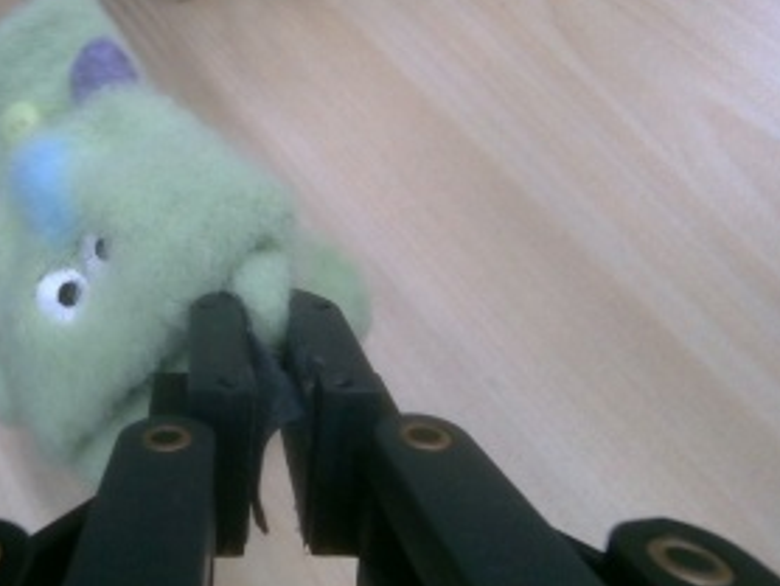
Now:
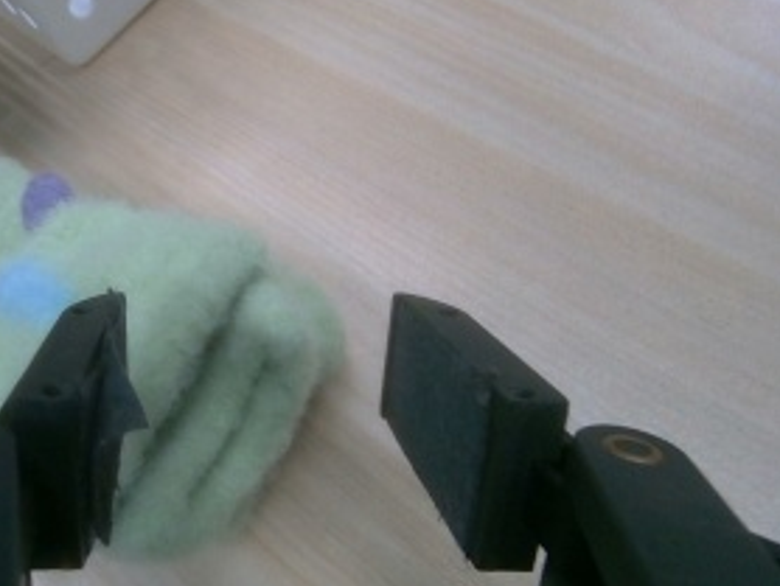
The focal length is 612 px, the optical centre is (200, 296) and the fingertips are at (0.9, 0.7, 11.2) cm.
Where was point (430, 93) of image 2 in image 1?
[494, 136]
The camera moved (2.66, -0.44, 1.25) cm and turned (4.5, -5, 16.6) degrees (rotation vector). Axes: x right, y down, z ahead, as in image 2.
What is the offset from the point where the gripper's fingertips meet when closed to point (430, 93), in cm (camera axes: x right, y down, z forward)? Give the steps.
Match in image 1: (494, 136)
Lens distortion: small
With the camera's turn undone = (494, 136) rotated by (-4.5, 5, -16.6) degrees = (501, 94)
Disparity in x = 501 - 430 = 71 px
Pixels from centre = 501 - 200 = 301 px
Depth = (focal length * move right - pixels from centre * move ahead) / disparity = (612 * 2.66 - 301 * 1.25) / 71 = (1627.92 - 376.25) / 71 = 1251.67 / 71 = 17.6 cm
Right of the camera = (x - centre x) * depth / focal length = (430 - 200) * 17.6 / 612 = 6.6 cm
Down from the camera = (y - centre y) * depth / focal length = (93 - 296) * 17.6 / 612 = -5.8 cm
Offset = (right, down, depth) - fingertips = (6.6, -5.8, 17.6) - (0.9, 0.7, 11.2) = (5.7, -6.5, 6.4) cm
Would closing now pinch that exact spot? no
